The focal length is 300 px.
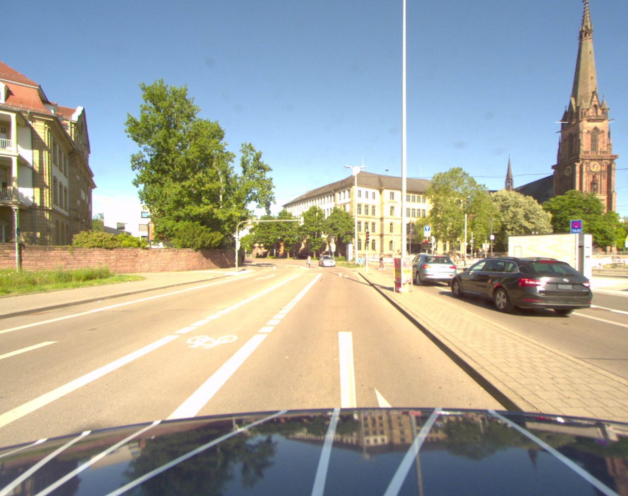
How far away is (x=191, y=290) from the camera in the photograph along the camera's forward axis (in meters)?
15.9

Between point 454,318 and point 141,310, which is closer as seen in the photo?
point 454,318

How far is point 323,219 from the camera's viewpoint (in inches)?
3075

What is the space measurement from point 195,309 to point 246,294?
3.60 metres

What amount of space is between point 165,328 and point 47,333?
2590mm

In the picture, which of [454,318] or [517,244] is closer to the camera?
[454,318]

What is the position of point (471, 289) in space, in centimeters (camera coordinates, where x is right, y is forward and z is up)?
(494, 888, -129)

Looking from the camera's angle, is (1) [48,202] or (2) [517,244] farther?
(1) [48,202]

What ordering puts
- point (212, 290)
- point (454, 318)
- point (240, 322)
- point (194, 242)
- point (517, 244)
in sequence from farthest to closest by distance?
point (194, 242) > point (517, 244) > point (212, 290) > point (240, 322) > point (454, 318)

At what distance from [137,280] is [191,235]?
485 inches

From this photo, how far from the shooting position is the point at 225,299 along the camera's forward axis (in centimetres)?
1253

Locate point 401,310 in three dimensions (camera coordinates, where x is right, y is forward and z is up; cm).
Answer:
(245, 803, -172)

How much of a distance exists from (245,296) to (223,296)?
1.17 meters

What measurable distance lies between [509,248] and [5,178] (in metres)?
44.5

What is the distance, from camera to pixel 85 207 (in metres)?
51.1

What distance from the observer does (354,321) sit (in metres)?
7.47

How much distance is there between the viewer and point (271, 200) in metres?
36.1

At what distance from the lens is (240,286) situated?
17562 mm

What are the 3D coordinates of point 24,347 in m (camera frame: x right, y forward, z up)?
(-5.72, 6.43, -2.01)

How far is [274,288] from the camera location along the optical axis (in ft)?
52.6

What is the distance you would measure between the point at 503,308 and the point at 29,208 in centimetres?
4084

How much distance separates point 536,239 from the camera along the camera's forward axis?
1761cm

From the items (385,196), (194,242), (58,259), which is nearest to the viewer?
(58,259)
